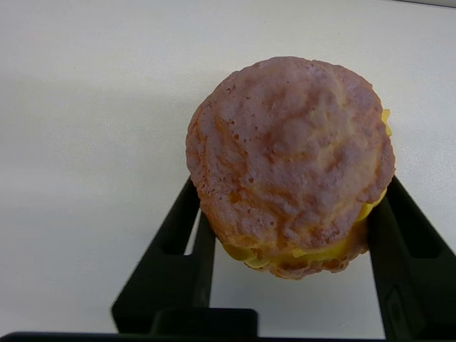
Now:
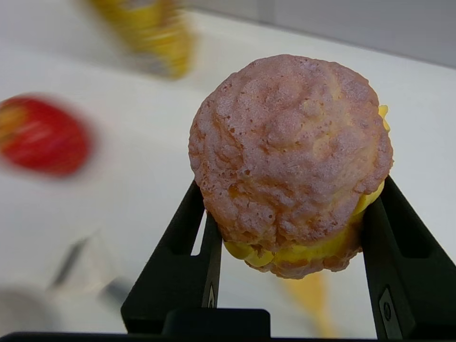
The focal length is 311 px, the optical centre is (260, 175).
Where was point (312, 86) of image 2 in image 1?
moved
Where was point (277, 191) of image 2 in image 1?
moved
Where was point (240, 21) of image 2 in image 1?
out of view
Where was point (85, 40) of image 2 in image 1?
out of view
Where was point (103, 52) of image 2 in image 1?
out of view
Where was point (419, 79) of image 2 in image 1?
[376, 24]
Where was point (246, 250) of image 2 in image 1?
on the gripper
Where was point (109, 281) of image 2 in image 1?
out of view
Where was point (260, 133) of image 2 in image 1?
moved
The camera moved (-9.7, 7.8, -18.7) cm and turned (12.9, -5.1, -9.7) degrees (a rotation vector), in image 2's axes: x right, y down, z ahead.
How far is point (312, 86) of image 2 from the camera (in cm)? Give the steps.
In image 1: it moved, so can't triangulate
Estimated depth ≈ 9.7 cm
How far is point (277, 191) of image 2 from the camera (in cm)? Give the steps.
In image 1: it moved, so can't triangulate
Estimated depth ≈ 9.3 cm
